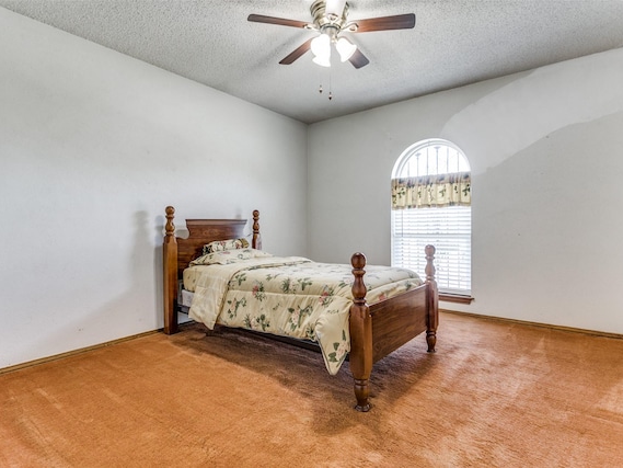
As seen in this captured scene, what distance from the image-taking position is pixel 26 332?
267cm

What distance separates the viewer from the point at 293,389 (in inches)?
88.2

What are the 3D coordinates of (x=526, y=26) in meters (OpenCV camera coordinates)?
(1.76, -1.69, 2.81)

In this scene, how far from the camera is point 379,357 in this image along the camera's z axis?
2169mm

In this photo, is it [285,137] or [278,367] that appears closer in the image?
[278,367]

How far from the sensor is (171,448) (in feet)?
5.42

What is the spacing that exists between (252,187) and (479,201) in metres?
2.80

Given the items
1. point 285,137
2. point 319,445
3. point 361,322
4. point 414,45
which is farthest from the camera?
point 285,137

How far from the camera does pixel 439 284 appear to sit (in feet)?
14.2

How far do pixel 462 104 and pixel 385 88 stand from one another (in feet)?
2.99

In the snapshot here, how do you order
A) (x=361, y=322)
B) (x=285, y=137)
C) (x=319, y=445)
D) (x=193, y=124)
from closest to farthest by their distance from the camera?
(x=319, y=445)
(x=361, y=322)
(x=193, y=124)
(x=285, y=137)

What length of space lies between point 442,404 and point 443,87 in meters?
3.48

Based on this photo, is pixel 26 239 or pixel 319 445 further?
pixel 26 239

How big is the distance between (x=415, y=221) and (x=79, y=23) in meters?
3.97

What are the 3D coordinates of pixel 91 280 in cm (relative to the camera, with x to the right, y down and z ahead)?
(-195, 41, 304)

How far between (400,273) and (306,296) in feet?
2.72

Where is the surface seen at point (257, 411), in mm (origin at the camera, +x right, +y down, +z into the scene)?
(-309, 1022, 1975)

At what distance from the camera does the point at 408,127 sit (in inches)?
174

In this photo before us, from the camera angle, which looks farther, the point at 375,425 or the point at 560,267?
the point at 560,267

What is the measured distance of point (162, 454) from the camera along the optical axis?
1610mm

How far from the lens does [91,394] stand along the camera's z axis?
86.7 inches

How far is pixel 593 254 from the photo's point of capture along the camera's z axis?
10.8 ft

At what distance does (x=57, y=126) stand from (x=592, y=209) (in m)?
4.89
